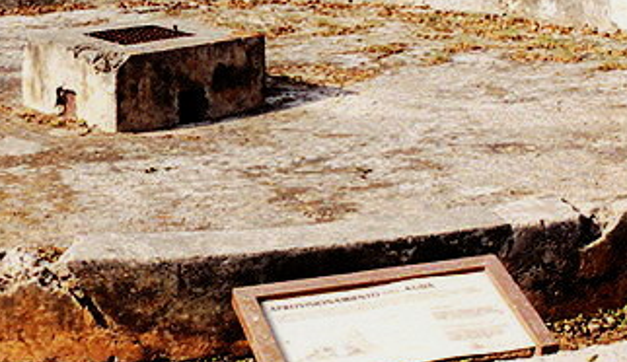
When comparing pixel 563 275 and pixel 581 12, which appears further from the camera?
pixel 581 12

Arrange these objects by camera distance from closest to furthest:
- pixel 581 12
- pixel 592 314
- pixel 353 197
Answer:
pixel 592 314 → pixel 353 197 → pixel 581 12

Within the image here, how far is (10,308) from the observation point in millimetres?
5089

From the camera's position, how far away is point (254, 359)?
5329 mm

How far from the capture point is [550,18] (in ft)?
41.2

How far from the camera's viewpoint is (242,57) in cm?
906

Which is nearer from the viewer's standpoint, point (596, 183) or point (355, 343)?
point (355, 343)

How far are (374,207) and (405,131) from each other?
5.36ft

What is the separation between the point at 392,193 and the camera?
7255 millimetres

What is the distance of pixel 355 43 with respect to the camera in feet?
38.0

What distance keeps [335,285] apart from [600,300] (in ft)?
4.27

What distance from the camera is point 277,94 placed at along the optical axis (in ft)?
31.5

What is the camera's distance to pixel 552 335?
16.9 feet

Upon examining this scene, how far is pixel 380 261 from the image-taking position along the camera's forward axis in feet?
17.7

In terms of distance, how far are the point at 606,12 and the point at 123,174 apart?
5917mm

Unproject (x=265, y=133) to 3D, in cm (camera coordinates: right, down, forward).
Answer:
(-30, -30, 857)

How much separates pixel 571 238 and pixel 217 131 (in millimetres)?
3423

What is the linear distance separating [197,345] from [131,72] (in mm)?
3490

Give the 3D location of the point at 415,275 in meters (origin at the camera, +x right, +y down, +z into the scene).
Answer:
(0.38, 0.35, 5.26)

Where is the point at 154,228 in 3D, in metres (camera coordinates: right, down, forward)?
(-0.77, 0.24, 6.64)

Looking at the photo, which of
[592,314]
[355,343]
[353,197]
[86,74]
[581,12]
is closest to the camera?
[355,343]

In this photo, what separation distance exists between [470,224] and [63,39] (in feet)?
13.6

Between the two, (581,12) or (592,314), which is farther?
(581,12)
